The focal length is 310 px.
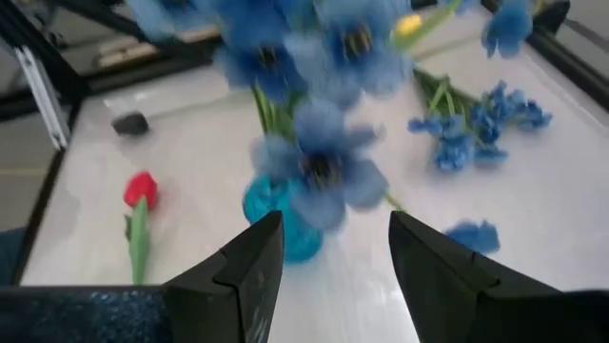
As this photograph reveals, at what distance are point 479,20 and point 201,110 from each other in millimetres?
480

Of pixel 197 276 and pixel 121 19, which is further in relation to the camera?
pixel 121 19

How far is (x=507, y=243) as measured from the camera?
0.985ft

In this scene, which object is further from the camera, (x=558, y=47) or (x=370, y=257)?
(x=558, y=47)

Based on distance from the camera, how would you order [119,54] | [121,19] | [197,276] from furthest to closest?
1. [119,54]
2. [121,19]
3. [197,276]

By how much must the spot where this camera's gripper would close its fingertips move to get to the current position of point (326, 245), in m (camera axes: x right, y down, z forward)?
(0.009, 0.058, 0.220)

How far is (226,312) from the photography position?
0.05 metres

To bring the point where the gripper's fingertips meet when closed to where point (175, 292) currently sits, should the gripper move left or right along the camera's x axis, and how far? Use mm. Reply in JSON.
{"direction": "left", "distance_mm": 26}

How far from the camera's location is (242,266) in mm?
66

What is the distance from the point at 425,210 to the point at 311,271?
0.14m

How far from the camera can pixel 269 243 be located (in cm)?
8.0

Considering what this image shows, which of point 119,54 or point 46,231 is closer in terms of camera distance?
point 46,231

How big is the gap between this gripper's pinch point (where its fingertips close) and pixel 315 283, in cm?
21.9

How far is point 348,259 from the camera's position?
31.7 cm

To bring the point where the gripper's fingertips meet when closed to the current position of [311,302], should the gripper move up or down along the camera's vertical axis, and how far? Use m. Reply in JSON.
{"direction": "down", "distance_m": 0.107}

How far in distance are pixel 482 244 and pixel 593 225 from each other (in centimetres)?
10.9

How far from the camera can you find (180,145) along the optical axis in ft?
1.48

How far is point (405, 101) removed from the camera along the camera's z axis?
430 mm

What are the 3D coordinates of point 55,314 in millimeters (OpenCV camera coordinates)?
(-29, 16, 35)

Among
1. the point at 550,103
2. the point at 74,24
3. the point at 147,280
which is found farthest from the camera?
the point at 74,24

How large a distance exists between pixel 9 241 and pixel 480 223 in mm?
570

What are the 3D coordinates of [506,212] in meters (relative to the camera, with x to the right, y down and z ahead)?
(0.205, 0.041, 0.317)

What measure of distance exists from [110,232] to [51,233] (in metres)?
0.08

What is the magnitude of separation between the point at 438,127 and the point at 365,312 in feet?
0.69

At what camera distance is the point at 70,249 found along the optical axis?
37.4 centimetres

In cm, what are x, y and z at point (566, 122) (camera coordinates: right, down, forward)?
(31.0, -6.1, 36.7)

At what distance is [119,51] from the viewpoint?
24.18 inches
